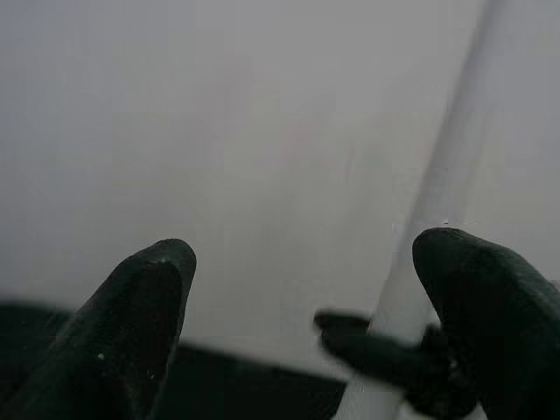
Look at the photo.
Prompt: What's the z-distance of the surface at [304, 203] from the camera? Tell me briefly.
Response: Maybe 47.5 cm.

Prompt: Let me check the distance from the surface at [460, 306] to the surface at [421, 266]. Tell me briefly.
Response: Just about 2.1 cm.

Prompt: If I'm looking through this camera, how far away is the surface at [156, 350]? Answer in a sentence.
Response: I'd say 7.2 cm.

Prompt: What is the distance between the camera and the surface at [346, 148]? Tell me briefly.
Response: Maybe 45.0 cm.

Prompt: What depth would a depth sensor at the camera report for the surface at [100, 297]? Tell me briefly.
Response: About 6.9 cm from the camera.

